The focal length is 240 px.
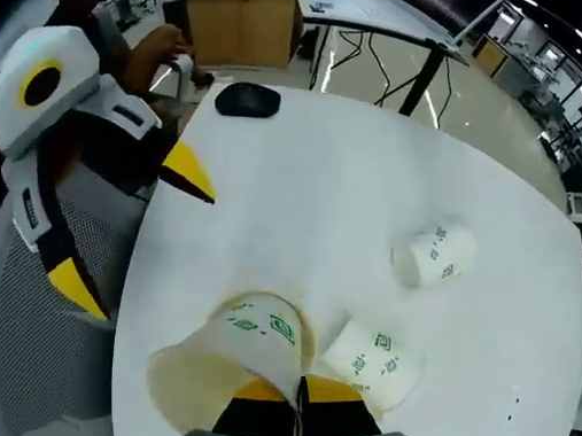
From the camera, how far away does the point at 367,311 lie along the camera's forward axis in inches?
9.14

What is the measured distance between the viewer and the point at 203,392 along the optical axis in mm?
81

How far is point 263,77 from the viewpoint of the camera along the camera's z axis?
1514 mm

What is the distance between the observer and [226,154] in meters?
0.30

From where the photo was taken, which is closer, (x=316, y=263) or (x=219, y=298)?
(x=219, y=298)

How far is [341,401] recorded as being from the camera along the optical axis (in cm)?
7.3

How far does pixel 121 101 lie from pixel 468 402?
48.1cm

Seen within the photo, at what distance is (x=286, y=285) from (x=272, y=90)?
0.951 feet

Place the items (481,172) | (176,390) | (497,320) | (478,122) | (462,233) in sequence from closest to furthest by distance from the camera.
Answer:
(176,390) → (462,233) → (497,320) → (481,172) → (478,122)

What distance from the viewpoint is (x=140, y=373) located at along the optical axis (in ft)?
0.60

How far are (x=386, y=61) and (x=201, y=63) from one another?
1692 mm

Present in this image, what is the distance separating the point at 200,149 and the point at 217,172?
51 mm

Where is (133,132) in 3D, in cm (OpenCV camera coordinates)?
(-9.8, -5.9, 12.3)

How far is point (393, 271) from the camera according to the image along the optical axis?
0.25 metres

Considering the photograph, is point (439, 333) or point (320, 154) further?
point (320, 154)

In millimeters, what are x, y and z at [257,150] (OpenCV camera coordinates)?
(-43, -89, 308)

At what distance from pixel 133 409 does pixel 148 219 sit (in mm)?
229

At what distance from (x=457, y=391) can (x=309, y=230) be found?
289mm

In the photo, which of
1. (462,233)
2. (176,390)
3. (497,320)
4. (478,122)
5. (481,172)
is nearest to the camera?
(176,390)

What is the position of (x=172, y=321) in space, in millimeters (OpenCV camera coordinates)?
(-125, 103, 212)

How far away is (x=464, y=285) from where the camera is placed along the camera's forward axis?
0.831 feet

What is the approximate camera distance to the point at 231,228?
0.853 ft

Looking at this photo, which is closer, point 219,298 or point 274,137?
point 219,298
